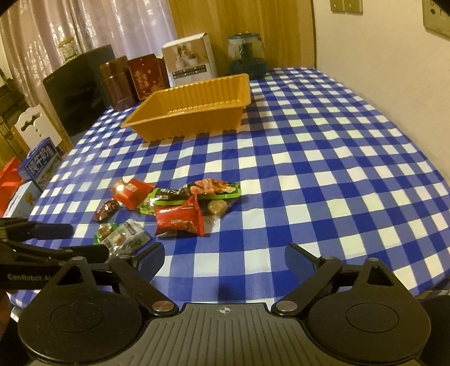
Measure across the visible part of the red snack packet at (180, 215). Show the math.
Physical size: about 5.7 cm
Edges: (155, 215), (202, 215)
Apparent size = 202 - 155 = 47 px
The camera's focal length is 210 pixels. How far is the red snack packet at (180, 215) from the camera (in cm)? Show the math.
Distance from the camera = focal length * physical size / apparent size = 210 * 5.7 / 47 = 25.5 cm
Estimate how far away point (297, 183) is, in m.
0.283
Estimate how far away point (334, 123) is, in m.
0.377
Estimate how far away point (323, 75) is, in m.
0.601
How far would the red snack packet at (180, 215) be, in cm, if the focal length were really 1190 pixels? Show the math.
Distance from the camera = focal length * physical size / apparent size = 1190 * 5.7 / 47 = 144.3 cm
